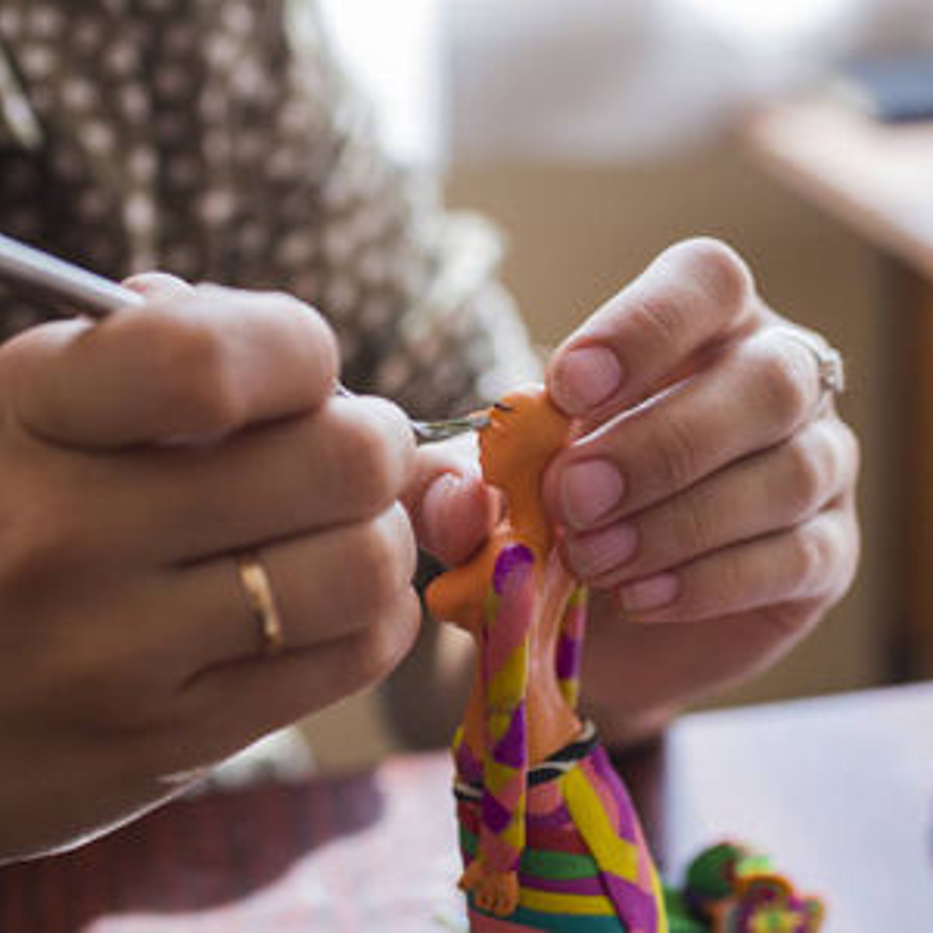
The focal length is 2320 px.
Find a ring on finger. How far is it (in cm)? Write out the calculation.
Pixel: (262, 601)
Opposite edges: (247, 552), (275, 654)
Apparent size = √((275 − 247)² + (654 − 552)²) = 106 px
Physical size ≈ 1.8 cm
Distance = focal length × physical size ÷ apparent size = 2320 × 1.8 ÷ 106 = 39.4 cm
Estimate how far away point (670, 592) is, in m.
0.482
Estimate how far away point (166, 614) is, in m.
0.387
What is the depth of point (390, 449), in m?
0.397
